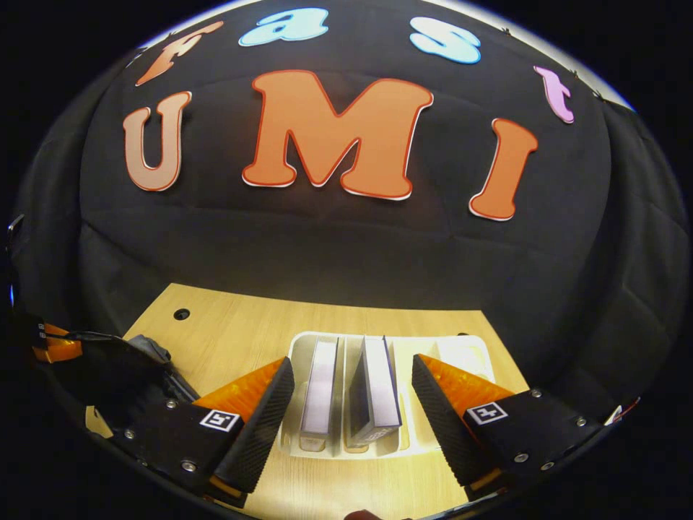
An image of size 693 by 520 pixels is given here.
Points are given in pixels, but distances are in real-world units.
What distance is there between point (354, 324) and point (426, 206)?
1.299ft

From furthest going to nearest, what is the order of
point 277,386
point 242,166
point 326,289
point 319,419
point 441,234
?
point 326,289, point 441,234, point 242,166, point 319,419, point 277,386

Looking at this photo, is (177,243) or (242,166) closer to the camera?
(242,166)

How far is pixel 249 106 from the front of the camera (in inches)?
13.33

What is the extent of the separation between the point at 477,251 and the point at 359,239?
328 millimetres

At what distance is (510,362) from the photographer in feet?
1.540

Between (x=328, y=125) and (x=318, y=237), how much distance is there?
0.288 m

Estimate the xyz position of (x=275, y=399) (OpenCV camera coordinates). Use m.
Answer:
(-0.037, 0.082, 0.096)

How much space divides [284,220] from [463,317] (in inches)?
25.08

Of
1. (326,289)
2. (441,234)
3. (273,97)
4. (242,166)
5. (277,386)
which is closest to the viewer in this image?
(277,386)

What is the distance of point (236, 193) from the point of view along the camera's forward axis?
46.3 centimetres

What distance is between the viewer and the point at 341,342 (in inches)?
13.87

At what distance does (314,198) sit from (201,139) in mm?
311

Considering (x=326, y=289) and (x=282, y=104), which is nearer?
(x=282, y=104)

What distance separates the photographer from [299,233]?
0.537 m

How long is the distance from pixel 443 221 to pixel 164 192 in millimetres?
703

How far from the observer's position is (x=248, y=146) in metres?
0.394

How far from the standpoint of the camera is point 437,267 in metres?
0.602

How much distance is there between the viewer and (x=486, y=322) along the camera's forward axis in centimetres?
65.7

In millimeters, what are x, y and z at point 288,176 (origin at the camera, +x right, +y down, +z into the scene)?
(-119, -195, 441)

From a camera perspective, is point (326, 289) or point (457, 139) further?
point (326, 289)

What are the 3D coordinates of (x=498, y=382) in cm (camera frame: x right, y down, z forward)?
(38.1, 34.2, 40.8)

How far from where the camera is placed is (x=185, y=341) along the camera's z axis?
18.07 inches
